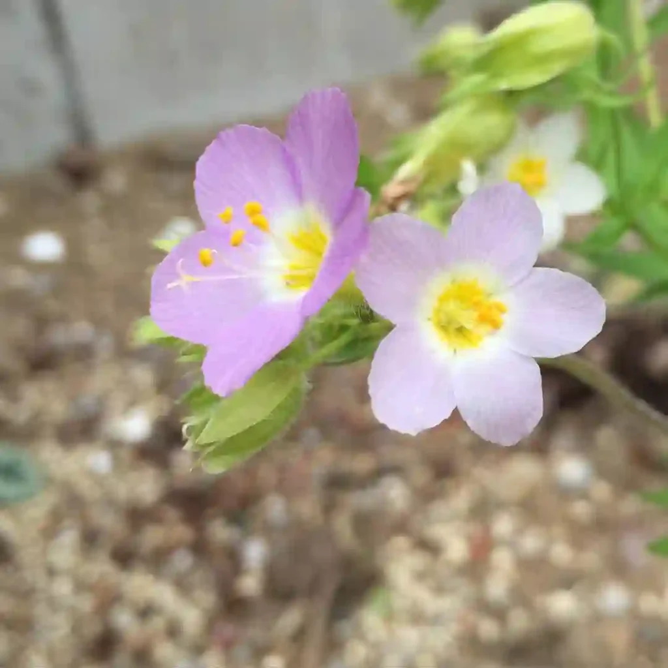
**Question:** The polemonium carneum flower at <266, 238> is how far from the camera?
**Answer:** Close to 157 millimeters.

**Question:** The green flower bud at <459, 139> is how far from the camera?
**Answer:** Close to 179 millimeters.

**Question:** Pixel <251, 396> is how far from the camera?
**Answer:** Close to 157 millimeters.

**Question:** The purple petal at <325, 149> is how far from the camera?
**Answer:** Close to 147 millimeters.

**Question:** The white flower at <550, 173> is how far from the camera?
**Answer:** Close to 207 millimeters.

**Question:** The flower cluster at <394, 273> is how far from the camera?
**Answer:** Close to 147 millimeters.

